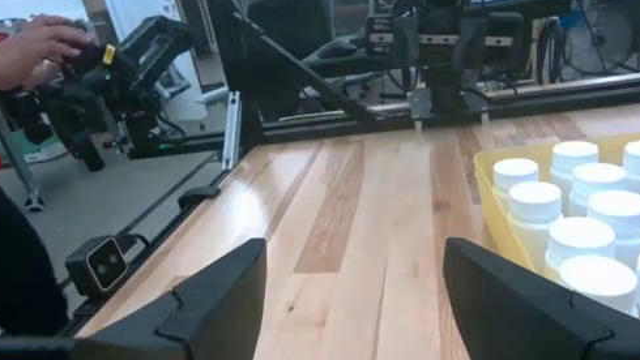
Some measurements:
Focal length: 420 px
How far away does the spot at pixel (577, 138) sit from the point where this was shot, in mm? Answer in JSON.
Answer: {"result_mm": 574}
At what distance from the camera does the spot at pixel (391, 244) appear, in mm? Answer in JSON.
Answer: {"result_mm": 423}
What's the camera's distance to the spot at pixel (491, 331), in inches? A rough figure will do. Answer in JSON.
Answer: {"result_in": 3}
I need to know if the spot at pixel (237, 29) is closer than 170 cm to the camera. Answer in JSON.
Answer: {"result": true}
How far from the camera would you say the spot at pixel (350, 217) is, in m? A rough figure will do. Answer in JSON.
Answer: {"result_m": 0.49}
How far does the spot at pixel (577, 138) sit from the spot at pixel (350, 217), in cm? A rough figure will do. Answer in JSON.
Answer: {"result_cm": 34}
